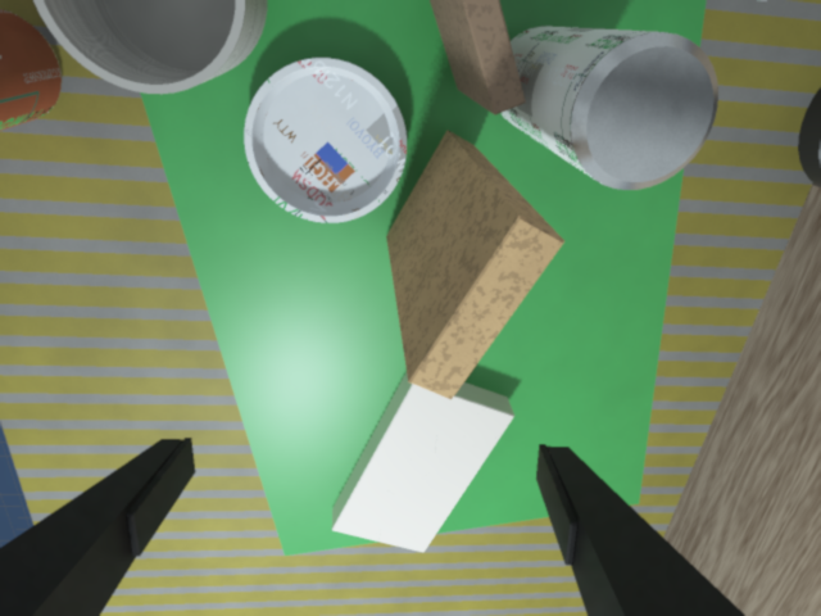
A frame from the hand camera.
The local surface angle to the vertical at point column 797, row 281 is 0 degrees.
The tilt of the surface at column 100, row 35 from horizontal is 90 degrees.
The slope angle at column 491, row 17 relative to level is 0 degrees.
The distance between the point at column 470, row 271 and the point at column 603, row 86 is 7.6 centimeters.
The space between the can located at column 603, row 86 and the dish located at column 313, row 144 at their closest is 5.2 centimeters.
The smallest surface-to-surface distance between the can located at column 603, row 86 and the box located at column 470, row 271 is 2.2 centimeters.
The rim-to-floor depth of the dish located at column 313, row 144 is 1.3 centimeters.
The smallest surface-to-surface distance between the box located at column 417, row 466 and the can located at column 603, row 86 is 17.2 centimeters.
